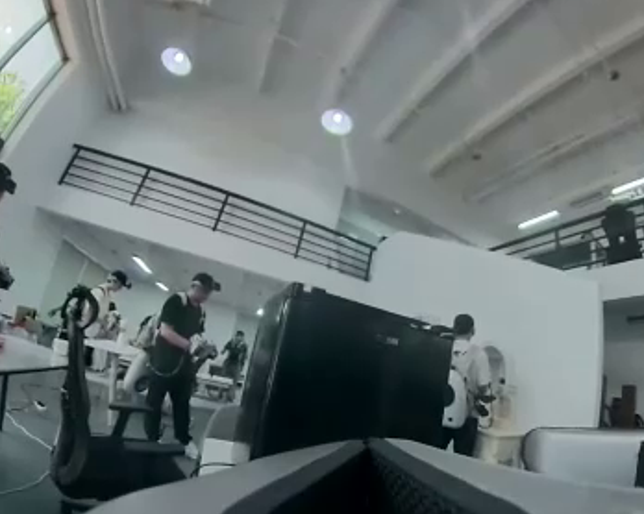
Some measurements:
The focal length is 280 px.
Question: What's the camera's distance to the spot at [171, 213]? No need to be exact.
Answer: 478 centimeters.

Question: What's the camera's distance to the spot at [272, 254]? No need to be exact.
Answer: 514 centimeters.

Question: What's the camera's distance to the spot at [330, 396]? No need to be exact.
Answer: 48 centimeters.

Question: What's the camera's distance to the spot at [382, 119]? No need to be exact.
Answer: 589 centimeters.

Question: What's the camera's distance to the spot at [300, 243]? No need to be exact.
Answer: 535 centimeters.

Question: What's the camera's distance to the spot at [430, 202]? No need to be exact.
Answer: 675 centimeters.

